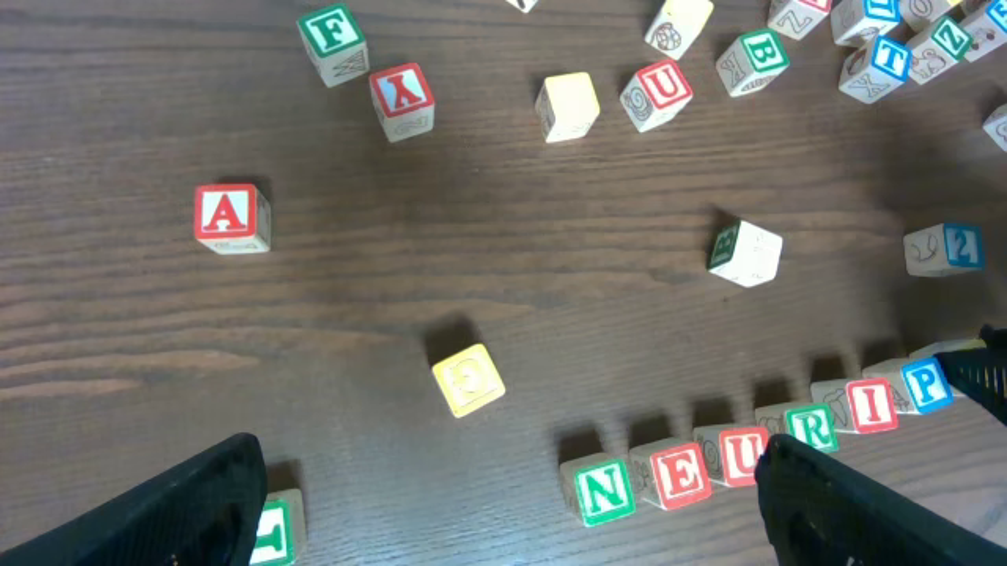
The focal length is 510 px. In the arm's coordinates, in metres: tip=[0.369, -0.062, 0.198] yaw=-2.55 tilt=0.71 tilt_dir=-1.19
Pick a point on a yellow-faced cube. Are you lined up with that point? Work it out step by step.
Yellow-faced cube: at (469, 382)
Spot straight below the gripper: (440, 425)
Gap right in the image ≈ 0.012 m
Gap up in the image ≈ 0.023 m
Image right, in the arm's axes = (cos(yaw), sin(yaw)) = (cos(-2.55), sin(-2.55)) = (-0.830, -0.558)
Image up, in the arm's axes = (-sin(yaw), cos(yaw)) = (0.558, -0.830)
Move = gap right × image right + gap up × image up = 0.012 × (-0.830, -0.558) + 0.023 × (0.558, -0.830) = (0.003, -0.026) m
New position = tip + move = (0.369, -0.062) + (0.003, -0.026) = (0.372, -0.088) m
Length of the move = √(0.003² + (-0.026)²) = 0.026 m
Lined up (within 0.02 m)? 0.026 ≥ 0.02, so no
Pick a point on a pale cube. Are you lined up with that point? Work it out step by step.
Pale cube: at (749, 246)
Spot straight below the gripper: (440, 425)
Gap right in the image ≈ 0.184 m
Gap up in the image ≈ 0.109 m
Image right, in the arm's axes = (cos(yaw), sin(yaw)) = (cos(-2.55), sin(-2.55)) = (-0.830, -0.558)
Image up, in the arm's axes = (-sin(yaw), cos(yaw)) = (0.558, -0.830)
Move = gap right × image right + gap up × image up = 0.184 × (-0.830, -0.558) + 0.109 × (0.558, -0.830) = (-0.092, -0.193) m
New position = tip + move = (0.369, -0.062) + (-0.092, -0.193) = (0.277, -0.255) m
Length of the move = √((-0.092)² + (-0.193)²) = 0.214 m
Lined up (within 0.02 m)? 0.214 ≥ 0.02, so no
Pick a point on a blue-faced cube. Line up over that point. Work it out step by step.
Blue-faced cube: at (875, 68)
Spot straight below the gripper: (440, 425)
Gap right in the image ≈ 0.297 m
Gap up in the image ≈ 0.247 m
Image right, in the arm's axes = (cos(yaw), sin(yaw)) = (cos(-2.55), sin(-2.55)) = (-0.830, -0.558)
Image up, in the arm's axes = (-sin(yaw), cos(yaw)) = (0.558, -0.830)
Move = gap right × image right + gap up × image up = 0.297 × (-0.830, -0.558) + 0.247 × (0.558, -0.830) = (-0.109, -0.371) m
New position = tip + move = (0.369, -0.062) + (-0.109, -0.371) = (0.260, -0.433) m
Length of the move = √((-0.109)² + (-0.371)²) = 0.387 m
Lined up to begin with (within 0.02 m)? 0.387 ≥ 0.02, so no
